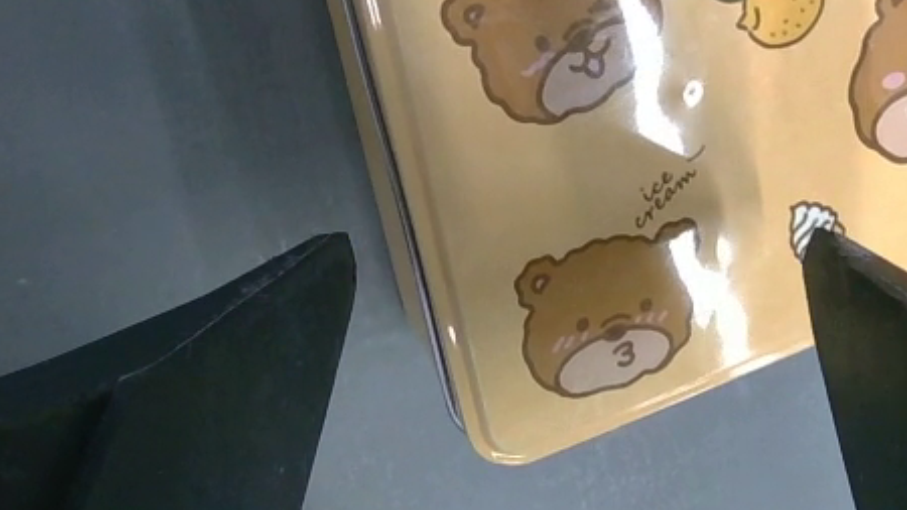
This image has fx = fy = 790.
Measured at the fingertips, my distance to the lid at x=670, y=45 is 4.3 centimeters.
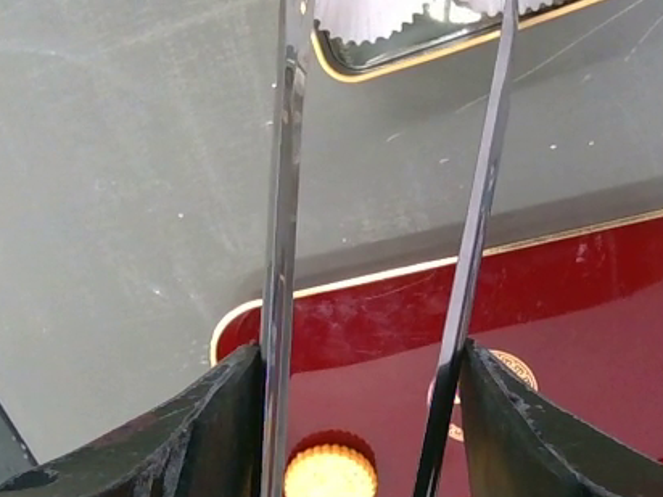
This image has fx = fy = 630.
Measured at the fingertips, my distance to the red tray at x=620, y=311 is 19.4 centimeters.
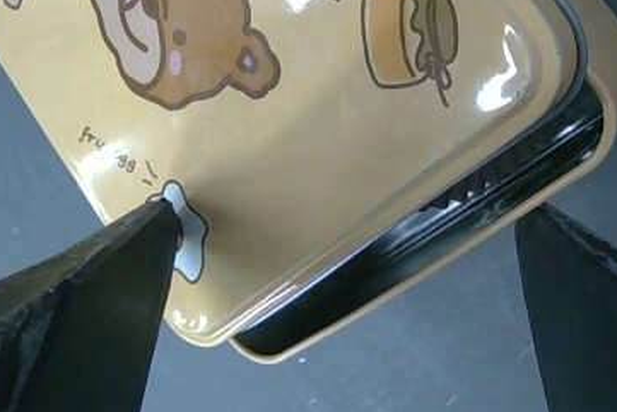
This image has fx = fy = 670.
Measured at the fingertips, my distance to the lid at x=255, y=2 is 5.1 centimeters.
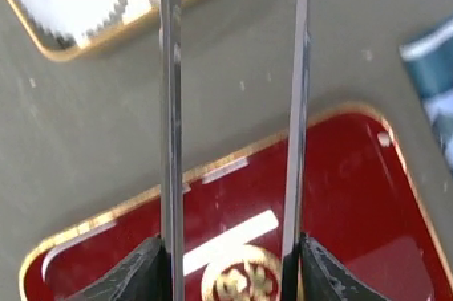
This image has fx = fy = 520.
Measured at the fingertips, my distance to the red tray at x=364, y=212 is 19.6 centimeters.
